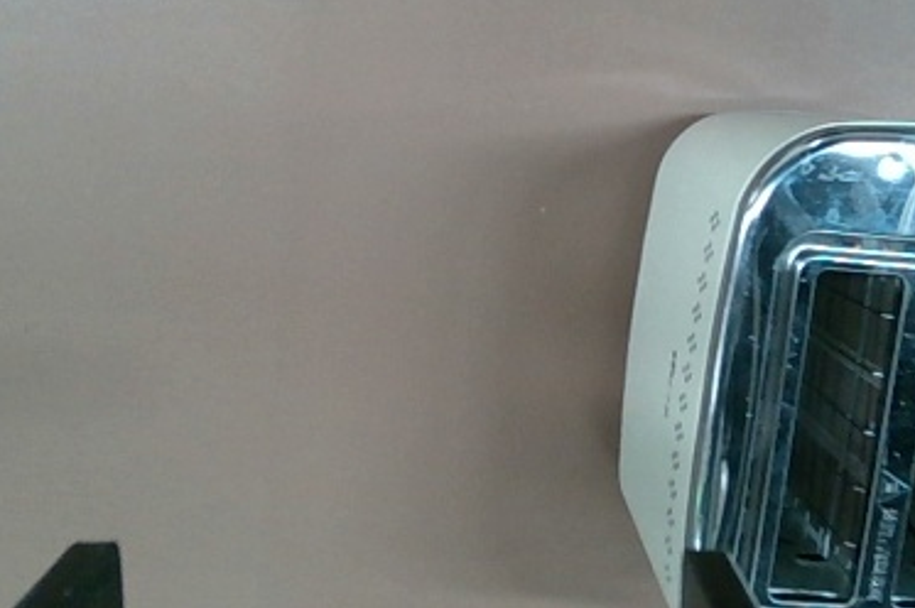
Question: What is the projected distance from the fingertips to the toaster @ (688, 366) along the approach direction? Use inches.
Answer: About 9.4 inches.

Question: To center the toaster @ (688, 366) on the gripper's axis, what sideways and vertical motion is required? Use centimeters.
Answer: Right by 10.5 centimeters, down by 2.9 centimeters.

